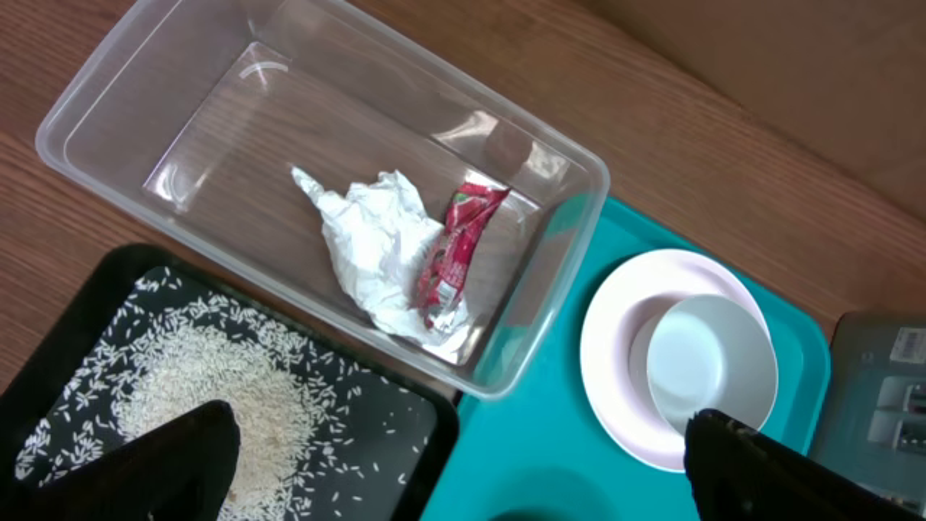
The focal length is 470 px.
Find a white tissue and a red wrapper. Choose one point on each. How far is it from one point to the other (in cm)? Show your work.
White tissue: pixel (381, 232), depth ≈ 34.6 cm
Red wrapper: pixel (478, 200), depth ≈ 39.6 cm
Difference in the image plane ≈ 7.9 cm
Depth difference = 39.6 - 34.6 = 5.0 cm
Straight-line distance = sqrt(difference in the image plane^2 + depth difference^2) = sqrt(7.9^2 + 5.0^2) = 9.3 cm
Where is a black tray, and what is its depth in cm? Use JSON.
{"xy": [84, 323], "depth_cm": 32.6}
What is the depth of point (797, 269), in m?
0.473
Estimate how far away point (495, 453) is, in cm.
37.8
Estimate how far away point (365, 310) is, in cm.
34.7
